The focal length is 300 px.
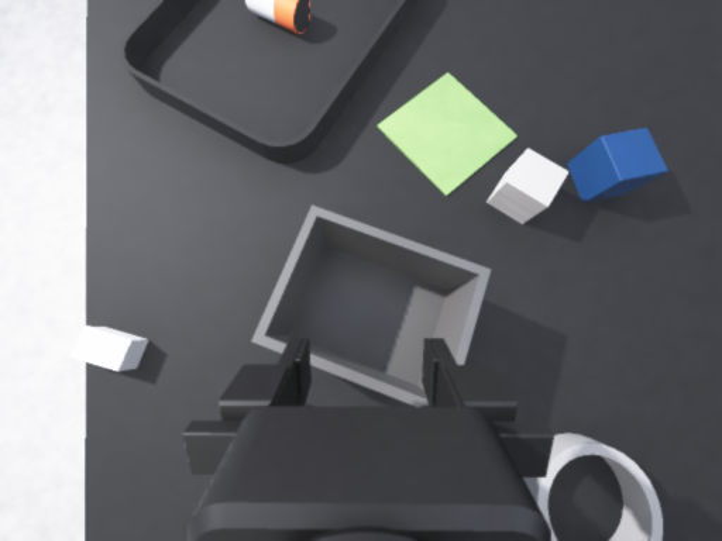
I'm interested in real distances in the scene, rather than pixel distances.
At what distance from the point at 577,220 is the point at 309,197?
0.264 m

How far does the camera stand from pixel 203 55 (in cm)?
32.1

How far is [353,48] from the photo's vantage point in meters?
0.327

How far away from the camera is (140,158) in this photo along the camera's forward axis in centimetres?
29.7

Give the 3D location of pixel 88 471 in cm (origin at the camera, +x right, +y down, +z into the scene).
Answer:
(-21.8, 16.1, 23.7)

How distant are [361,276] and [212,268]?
0.139 metres

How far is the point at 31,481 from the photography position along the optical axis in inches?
36.87

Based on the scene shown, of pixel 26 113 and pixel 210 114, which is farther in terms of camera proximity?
pixel 26 113

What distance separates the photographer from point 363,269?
27.3 cm

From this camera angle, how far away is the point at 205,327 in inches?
10.32

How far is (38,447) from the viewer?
95.7 centimetres

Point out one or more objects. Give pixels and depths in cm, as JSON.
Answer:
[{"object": "bin", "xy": [371, 303], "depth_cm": 26.6}, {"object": "tray", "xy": [261, 66], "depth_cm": 31.9}, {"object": "block", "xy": [109, 348], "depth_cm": 23.7}, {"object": "cube", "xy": [528, 186], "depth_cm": 25.3}, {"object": "tile", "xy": [447, 133], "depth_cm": 30.6}, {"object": "battery", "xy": [284, 13], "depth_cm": 30.5}]

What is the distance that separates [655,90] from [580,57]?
88mm

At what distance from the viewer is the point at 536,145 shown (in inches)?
12.10

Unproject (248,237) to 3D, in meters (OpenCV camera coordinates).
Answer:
(-0.107, -0.032, 0.281)

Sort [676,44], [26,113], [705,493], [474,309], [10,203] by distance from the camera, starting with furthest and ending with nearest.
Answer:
[26,113]
[10,203]
[676,44]
[705,493]
[474,309]

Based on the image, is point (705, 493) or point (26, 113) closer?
point (705, 493)

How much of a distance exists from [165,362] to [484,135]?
37.3 centimetres
